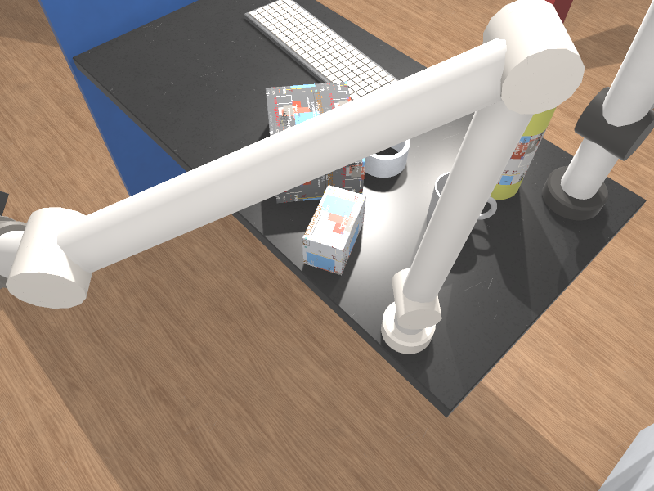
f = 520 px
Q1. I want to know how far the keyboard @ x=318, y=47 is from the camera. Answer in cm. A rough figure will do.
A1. 118

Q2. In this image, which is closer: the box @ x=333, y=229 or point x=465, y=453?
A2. box @ x=333, y=229

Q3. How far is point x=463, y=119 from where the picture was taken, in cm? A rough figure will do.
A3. 107

